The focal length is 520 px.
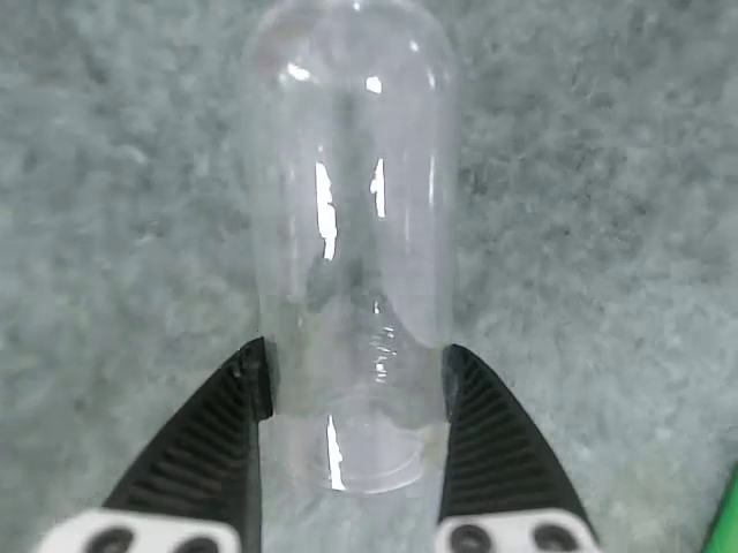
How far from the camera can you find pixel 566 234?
14.4 cm

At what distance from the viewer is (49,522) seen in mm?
169

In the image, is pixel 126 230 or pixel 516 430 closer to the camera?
pixel 516 430

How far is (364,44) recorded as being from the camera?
0.110 m

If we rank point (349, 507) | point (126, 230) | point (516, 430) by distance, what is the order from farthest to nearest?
point (349, 507) → point (126, 230) → point (516, 430)

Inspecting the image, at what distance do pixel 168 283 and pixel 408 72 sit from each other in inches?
3.32

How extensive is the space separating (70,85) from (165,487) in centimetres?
9.7

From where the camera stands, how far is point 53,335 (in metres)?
0.146

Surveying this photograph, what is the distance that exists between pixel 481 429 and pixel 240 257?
0.256ft

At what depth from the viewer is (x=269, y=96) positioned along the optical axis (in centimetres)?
11.5

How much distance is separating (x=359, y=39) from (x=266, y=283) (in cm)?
6.4

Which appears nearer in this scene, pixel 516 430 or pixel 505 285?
pixel 516 430

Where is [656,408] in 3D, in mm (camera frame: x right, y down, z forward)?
(88, 41, 166)

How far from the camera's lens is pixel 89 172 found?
5.16 inches

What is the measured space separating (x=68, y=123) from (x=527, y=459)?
128mm

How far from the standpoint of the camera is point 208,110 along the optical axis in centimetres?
12.8

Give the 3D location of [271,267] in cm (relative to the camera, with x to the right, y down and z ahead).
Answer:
(-2.7, -0.3, 13.2)

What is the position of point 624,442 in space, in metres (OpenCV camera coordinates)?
(0.080, 0.054, 0.170)

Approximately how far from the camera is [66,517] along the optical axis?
168mm

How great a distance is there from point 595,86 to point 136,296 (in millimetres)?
132

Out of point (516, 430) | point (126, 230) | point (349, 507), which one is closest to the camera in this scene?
point (516, 430)

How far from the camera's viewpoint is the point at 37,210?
0.134 metres

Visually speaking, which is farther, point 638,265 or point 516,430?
point 638,265
